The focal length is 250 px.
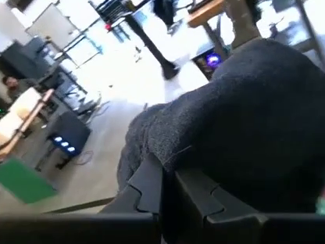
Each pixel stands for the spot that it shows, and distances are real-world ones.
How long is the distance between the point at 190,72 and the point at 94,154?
1.542 meters

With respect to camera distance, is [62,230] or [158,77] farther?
[158,77]

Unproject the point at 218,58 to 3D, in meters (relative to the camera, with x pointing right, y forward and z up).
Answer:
(0.459, 2.144, 0.530)

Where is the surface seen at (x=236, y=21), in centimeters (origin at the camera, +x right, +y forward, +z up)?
(15.5, 54.6, 21.2)

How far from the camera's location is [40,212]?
2987mm

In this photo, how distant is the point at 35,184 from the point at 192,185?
3.496 meters

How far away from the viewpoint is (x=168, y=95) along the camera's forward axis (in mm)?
2873

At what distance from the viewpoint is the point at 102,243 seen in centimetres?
3.5

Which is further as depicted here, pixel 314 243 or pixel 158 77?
pixel 158 77

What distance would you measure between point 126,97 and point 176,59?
88.8cm

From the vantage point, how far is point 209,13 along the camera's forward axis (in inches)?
69.50

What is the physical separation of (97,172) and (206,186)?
2887 millimetres

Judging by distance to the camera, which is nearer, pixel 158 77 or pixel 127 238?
pixel 127 238

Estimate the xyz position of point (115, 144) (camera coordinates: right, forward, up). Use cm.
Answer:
(-55.2, 294.7, -26.1)

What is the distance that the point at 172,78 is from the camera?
3067mm

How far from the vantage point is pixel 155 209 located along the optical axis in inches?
2.38

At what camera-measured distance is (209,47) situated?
210.4 centimetres

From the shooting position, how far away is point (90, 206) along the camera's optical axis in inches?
97.39

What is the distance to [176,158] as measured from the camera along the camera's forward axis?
0.306 ft

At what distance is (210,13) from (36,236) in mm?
1926
